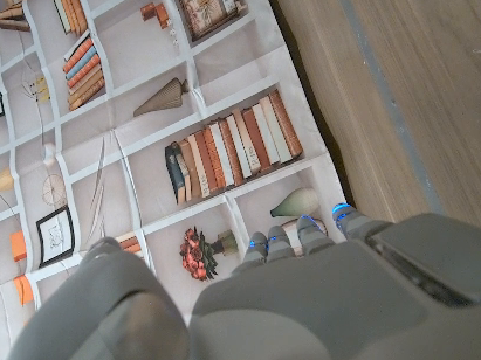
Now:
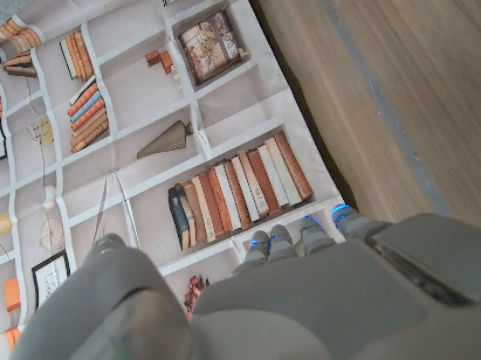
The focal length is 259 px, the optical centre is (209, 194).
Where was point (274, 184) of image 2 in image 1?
[267, 142]
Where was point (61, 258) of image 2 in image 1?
[64, 213]
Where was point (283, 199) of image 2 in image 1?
[275, 157]
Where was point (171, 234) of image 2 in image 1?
[168, 190]
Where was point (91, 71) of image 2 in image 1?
[85, 25]
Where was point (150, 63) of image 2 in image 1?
[145, 17]
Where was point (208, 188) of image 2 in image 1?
[204, 147]
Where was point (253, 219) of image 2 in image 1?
[245, 176]
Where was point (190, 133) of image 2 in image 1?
[186, 91]
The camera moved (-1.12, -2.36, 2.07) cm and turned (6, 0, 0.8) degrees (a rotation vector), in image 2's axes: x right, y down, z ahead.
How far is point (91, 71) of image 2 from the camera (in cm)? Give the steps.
Match in image 1: (85, 25)
Lens distortion: small, but non-square pixels can throw off triangulation
Depth by eye ≈ 66.5 cm
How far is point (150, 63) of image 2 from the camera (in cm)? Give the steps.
Match in image 1: (145, 17)
Lens distortion: small, but non-square pixels can throw off triangulation
Depth by eye ≈ 62.5 cm
